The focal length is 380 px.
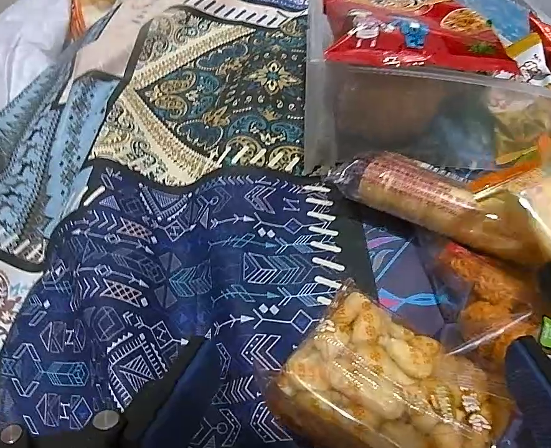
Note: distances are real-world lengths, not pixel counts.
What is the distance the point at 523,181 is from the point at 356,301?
0.077 meters

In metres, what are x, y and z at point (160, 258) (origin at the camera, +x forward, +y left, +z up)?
(0.182, 0.057, -0.016)

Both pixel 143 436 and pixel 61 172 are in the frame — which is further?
pixel 61 172

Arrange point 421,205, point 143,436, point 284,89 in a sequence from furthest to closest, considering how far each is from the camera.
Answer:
point 284,89 > point 421,205 > point 143,436

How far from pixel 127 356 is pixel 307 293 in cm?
7.9

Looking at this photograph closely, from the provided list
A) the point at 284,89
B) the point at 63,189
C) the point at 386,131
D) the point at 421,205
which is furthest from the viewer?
the point at 284,89

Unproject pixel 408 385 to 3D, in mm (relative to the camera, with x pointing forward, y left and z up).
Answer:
(100, -37, -47)

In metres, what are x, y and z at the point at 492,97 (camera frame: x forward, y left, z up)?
(0.154, -0.100, 0.062)

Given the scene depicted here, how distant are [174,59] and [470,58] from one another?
223mm

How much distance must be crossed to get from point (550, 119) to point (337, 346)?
0.544ft

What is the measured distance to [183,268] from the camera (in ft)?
0.592

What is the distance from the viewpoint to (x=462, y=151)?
19.3cm

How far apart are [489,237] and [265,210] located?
0.105 meters

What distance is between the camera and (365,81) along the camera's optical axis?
0.154 m

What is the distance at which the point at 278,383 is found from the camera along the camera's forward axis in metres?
0.107

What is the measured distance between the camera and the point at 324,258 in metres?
0.171

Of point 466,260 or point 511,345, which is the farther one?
point 466,260

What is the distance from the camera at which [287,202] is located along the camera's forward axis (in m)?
0.197

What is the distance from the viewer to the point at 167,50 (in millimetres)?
281

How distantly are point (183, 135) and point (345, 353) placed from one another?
7.28 inches

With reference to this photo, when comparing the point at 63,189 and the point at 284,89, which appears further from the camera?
the point at 284,89

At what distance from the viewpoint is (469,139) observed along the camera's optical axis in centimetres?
18.3

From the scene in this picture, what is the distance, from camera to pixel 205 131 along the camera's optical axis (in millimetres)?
236
